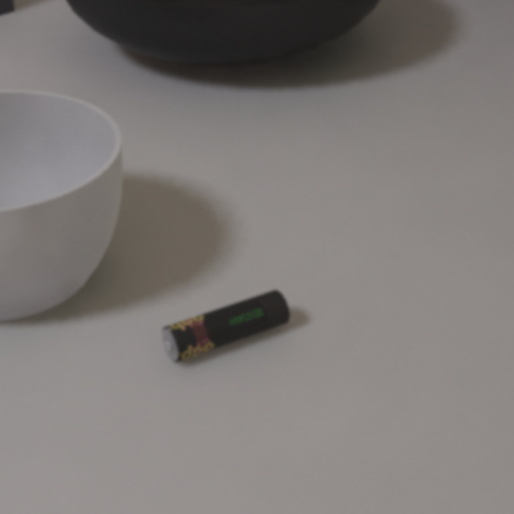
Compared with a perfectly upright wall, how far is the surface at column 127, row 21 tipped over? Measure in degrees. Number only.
12
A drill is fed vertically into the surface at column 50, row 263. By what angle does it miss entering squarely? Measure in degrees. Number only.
79
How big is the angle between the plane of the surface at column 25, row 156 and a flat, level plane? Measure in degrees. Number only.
78
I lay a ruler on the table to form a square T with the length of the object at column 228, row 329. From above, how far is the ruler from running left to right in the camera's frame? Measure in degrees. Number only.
58
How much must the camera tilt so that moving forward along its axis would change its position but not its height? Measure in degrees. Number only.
33
